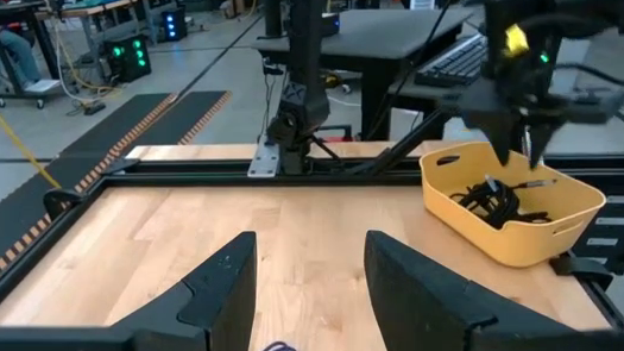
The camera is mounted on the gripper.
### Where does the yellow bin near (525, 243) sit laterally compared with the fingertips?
28.5 cm to the right, roughly.

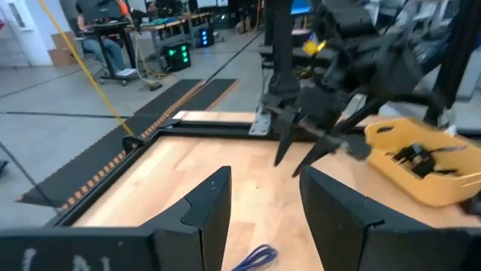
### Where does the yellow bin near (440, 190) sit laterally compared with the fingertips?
32.4 cm to the right, roughly.

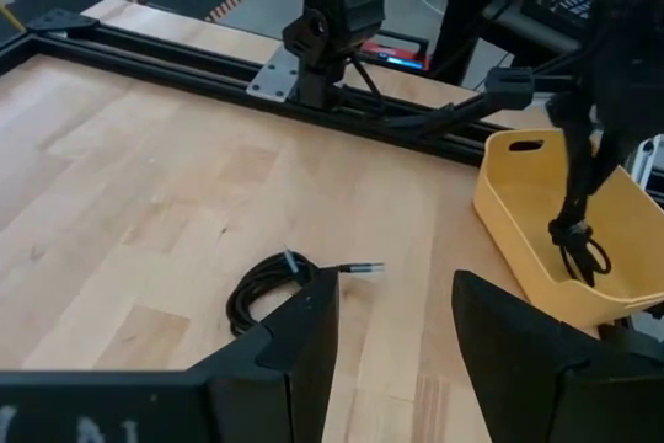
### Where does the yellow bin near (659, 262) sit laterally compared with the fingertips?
27.2 cm to the right, roughly.

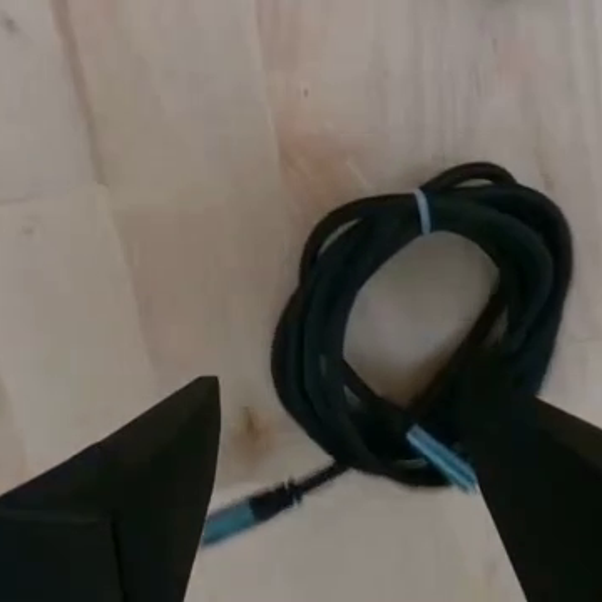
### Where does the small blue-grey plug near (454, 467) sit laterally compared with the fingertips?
3.3 cm to the right, roughly.

